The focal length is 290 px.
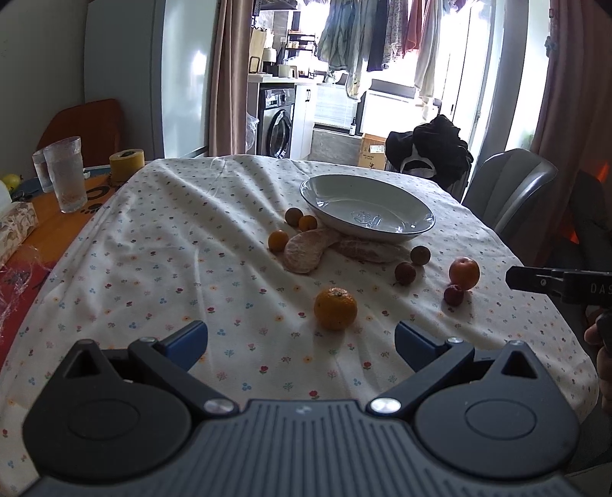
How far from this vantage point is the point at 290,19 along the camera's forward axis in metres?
2.186

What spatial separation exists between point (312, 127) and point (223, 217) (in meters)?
2.669

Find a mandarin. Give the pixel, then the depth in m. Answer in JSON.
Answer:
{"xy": [335, 309], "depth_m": 0.245}

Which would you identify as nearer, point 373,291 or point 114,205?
point 373,291

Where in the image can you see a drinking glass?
(66,174)

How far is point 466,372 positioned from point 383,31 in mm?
2320

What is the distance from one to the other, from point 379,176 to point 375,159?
6.617 feet

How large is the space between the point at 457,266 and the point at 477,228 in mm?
224

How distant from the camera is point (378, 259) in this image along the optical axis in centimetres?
34.1

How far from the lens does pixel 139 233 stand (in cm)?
34.5

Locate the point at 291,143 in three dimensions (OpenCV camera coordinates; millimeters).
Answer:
(-87, -932, 2250)

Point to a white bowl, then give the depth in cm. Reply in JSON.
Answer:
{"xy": [367, 208], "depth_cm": 45.7}

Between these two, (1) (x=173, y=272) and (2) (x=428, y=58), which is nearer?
(1) (x=173, y=272)

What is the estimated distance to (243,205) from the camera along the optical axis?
0.438 metres

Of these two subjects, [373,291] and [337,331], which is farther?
[373,291]

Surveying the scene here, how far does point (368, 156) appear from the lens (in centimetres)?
246.8

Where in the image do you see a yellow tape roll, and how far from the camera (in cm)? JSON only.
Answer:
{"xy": [126, 163], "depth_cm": 48.3}

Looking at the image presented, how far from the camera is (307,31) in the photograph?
2.261 meters

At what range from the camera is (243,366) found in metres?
0.216

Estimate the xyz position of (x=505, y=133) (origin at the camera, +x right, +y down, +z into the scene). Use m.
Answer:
(0.999, -0.597, 1.030)

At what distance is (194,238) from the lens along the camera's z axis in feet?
1.148

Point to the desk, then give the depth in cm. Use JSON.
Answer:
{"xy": [153, 237], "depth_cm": 34.2}
